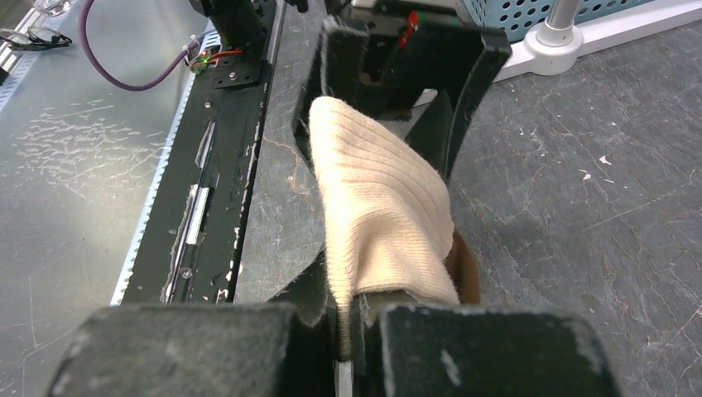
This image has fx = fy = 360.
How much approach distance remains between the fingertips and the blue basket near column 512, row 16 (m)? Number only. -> 0.322
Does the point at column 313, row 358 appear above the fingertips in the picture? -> no
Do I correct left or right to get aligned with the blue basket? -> right
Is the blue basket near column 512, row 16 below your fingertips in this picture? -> no
